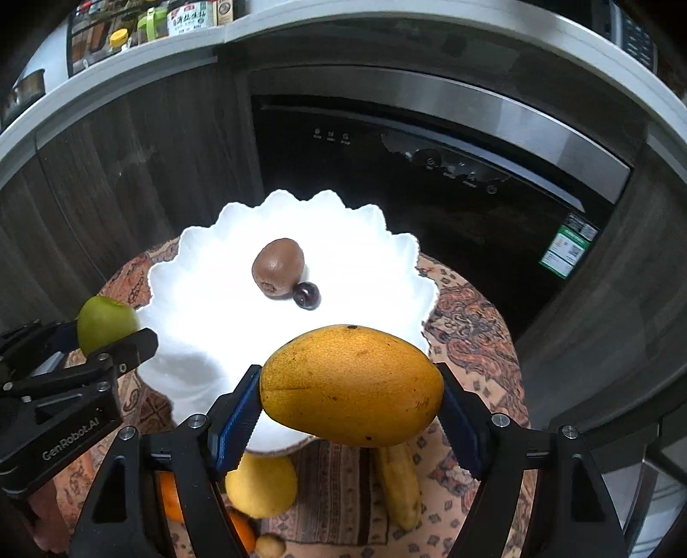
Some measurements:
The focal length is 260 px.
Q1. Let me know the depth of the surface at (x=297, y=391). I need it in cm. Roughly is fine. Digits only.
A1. 9

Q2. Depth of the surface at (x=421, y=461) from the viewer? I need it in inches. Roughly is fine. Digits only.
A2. 7

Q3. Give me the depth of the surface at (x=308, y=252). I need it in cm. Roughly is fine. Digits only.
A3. 31

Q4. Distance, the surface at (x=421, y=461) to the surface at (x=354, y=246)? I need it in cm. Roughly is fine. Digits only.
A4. 23

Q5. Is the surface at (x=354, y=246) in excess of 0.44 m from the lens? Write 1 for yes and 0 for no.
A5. 0

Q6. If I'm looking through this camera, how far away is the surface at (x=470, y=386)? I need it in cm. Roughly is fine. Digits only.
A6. 23

